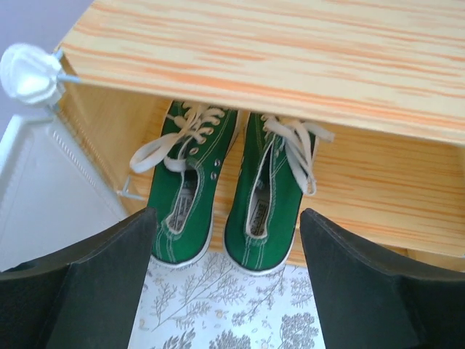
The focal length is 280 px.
Relative to the camera, the green sneaker near [280, 148] sits at a depth of 28.6 centimetres.
To line up with the green sneaker near [280, 148], the gripper must shift right.
